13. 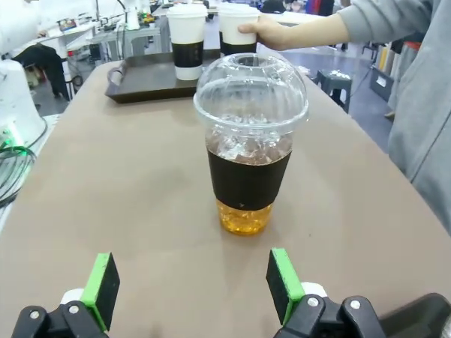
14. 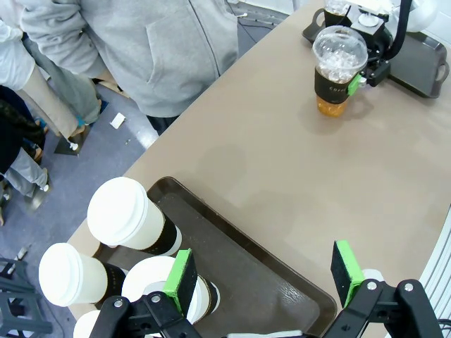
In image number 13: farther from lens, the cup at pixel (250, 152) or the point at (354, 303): the cup at pixel (250, 152)
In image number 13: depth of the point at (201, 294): 23 cm
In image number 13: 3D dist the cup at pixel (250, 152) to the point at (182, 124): 29 cm
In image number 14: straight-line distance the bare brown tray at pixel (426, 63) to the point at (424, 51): 6 cm
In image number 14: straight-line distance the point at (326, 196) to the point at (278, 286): 17 cm
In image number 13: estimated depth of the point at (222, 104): 18 cm
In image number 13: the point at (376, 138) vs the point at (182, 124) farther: the point at (376, 138)
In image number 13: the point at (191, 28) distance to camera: 52 cm
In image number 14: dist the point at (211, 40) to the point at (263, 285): 55 cm
